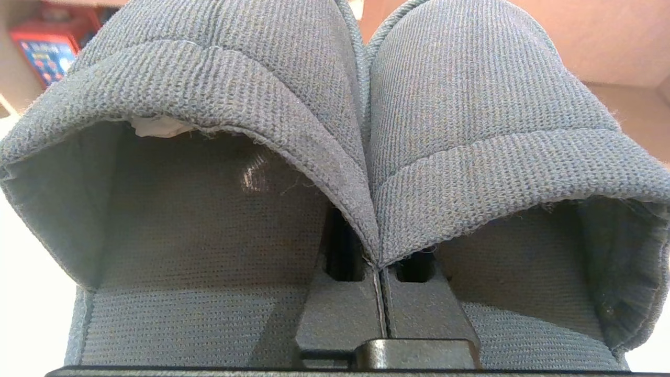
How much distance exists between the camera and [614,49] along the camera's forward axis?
1149 mm

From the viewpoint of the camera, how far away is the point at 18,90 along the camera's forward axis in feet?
2.60

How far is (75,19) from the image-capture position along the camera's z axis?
2.619ft

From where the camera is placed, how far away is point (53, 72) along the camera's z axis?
818 mm

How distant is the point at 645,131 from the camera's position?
1126 mm

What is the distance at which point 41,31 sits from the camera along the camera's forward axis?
76.4 cm

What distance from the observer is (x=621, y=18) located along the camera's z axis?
1065mm
